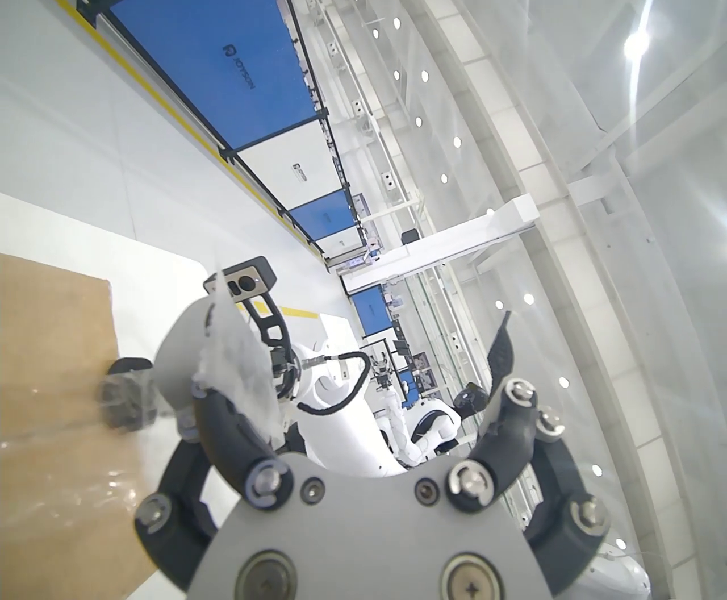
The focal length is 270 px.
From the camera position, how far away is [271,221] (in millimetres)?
3480

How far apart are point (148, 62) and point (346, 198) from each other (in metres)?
2.81

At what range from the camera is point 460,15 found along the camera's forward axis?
5313 millimetres

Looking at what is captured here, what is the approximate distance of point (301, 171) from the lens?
10.995ft

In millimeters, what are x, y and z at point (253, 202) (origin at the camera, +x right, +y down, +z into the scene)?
(-1353, -1127, 3083)

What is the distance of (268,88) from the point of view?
87.70 inches

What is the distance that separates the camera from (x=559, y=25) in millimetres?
3894

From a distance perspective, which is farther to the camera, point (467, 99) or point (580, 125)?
point (467, 99)

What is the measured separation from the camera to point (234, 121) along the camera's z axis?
2.40 m

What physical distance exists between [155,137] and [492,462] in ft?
8.04

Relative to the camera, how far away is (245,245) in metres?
2.52

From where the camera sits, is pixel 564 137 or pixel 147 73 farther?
pixel 564 137

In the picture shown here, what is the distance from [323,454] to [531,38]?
22.953 ft

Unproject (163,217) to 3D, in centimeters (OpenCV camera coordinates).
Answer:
(-122.8, -49.1, 155.1)

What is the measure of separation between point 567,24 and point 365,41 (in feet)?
17.34

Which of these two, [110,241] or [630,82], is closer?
[110,241]

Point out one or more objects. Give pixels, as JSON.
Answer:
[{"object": "box", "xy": [50, 351]}]

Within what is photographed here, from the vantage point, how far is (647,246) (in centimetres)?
422.5
